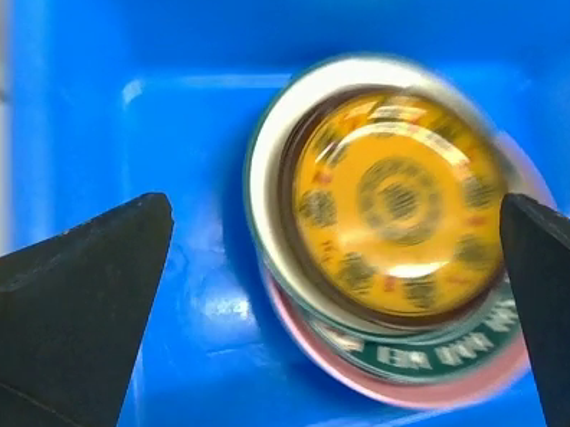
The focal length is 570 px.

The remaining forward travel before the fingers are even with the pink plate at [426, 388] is 0.012 metres.
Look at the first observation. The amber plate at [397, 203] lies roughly 0.217 metres from the fingertips.
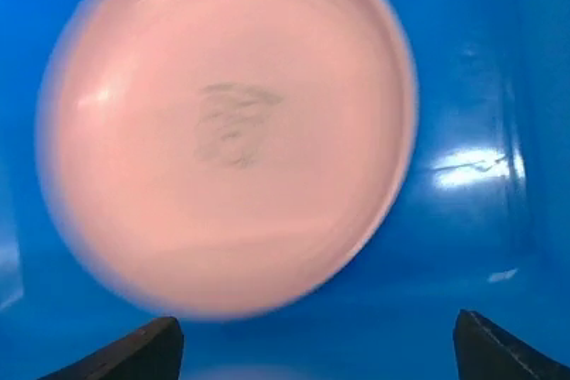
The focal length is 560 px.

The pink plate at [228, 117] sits 0.200 metres from the gripper's fingertips.
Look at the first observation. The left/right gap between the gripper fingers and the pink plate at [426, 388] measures 0.041 metres right.
